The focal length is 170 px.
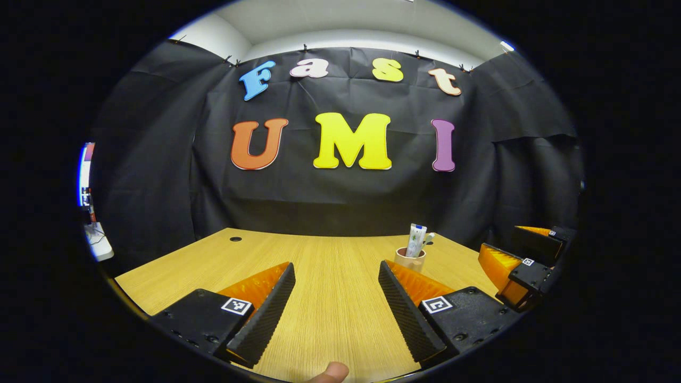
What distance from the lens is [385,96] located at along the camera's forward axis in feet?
1.75

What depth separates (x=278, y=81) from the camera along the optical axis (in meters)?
0.53

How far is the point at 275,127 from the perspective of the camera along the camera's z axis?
541 millimetres

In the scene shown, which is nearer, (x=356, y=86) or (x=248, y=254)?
(x=248, y=254)

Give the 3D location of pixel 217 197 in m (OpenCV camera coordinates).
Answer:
(-0.474, 0.005, 0.551)

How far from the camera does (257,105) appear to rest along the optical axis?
1.749 feet

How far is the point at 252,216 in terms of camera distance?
0.56 m

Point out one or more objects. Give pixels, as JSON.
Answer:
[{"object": "toothbrush", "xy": [427, 239]}]

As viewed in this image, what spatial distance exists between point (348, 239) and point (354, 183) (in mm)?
215

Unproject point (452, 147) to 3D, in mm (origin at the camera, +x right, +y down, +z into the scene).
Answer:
(464, -225, 551)

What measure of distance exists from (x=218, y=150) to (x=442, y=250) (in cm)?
88.7

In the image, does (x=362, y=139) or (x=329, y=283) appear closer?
(x=329, y=283)

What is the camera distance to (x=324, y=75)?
523mm

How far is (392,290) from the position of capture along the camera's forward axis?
0.312ft

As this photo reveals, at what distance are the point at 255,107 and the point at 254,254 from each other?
1.984 feet

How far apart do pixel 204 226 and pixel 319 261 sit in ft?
1.79

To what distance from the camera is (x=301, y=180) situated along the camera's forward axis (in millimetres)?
557

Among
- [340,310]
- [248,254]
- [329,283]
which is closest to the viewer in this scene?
[340,310]
